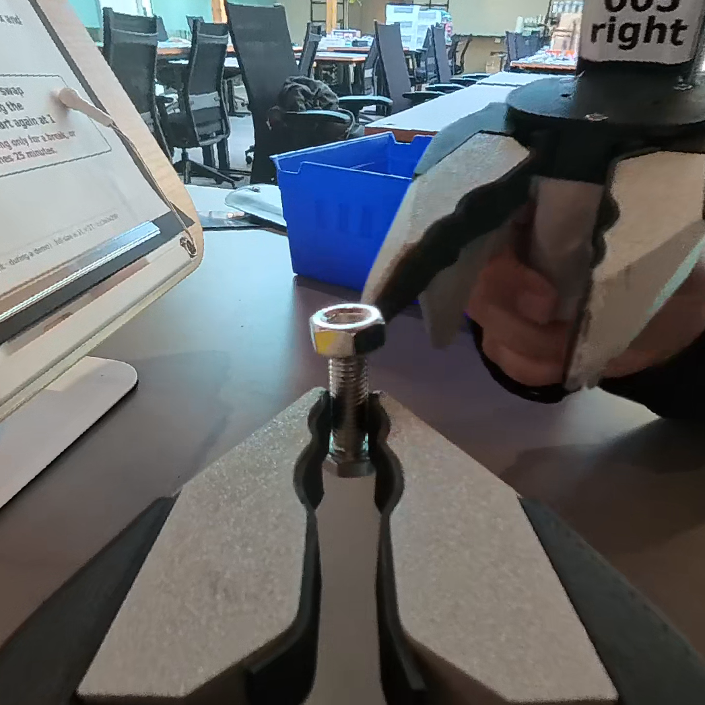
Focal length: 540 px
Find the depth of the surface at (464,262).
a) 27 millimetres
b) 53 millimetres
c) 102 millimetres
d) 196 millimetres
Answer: d)
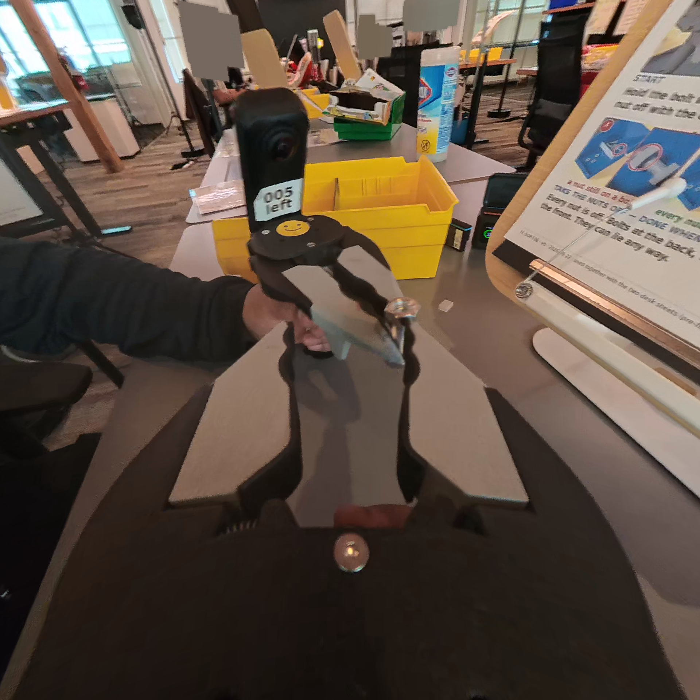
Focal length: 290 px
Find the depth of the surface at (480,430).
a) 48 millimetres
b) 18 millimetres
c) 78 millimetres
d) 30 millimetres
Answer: c)
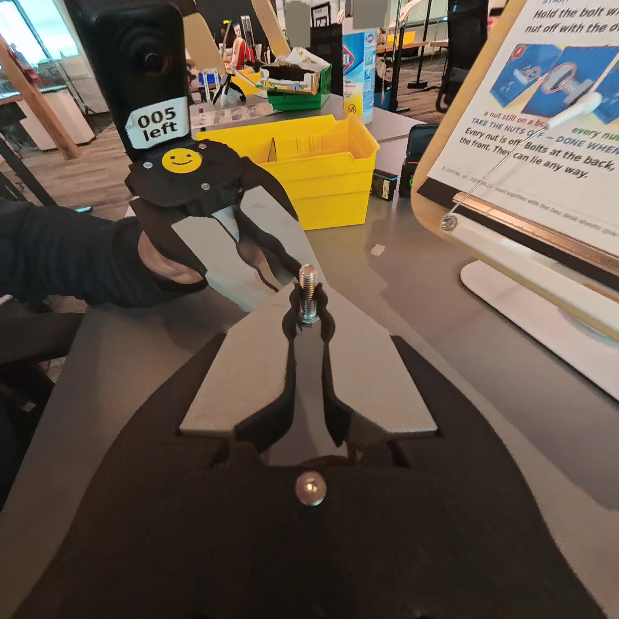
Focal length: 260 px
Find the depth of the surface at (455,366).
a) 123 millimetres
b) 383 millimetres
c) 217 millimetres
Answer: c)
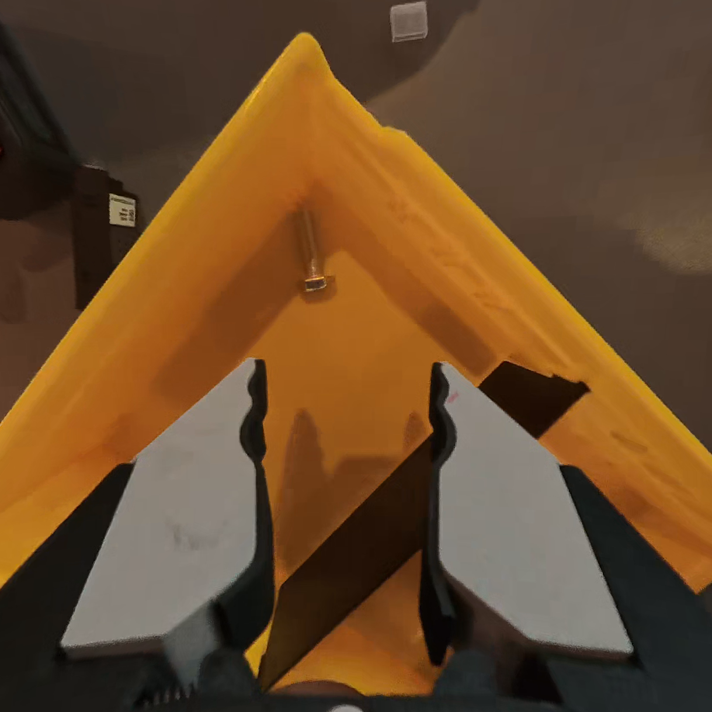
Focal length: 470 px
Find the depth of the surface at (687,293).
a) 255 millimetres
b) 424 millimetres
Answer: a)
